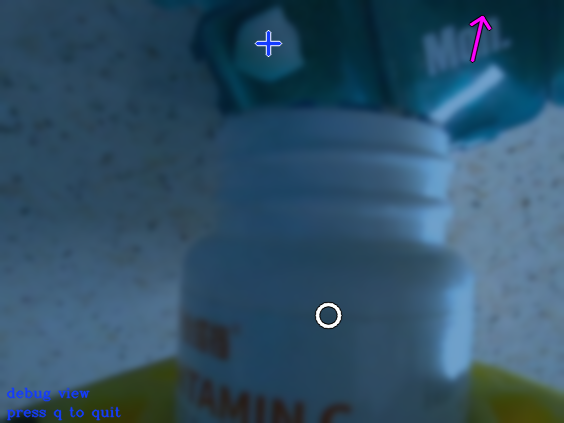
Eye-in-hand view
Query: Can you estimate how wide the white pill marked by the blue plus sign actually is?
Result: Approx. 1.2 cm
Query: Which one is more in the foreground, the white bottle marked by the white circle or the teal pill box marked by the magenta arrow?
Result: The white bottle
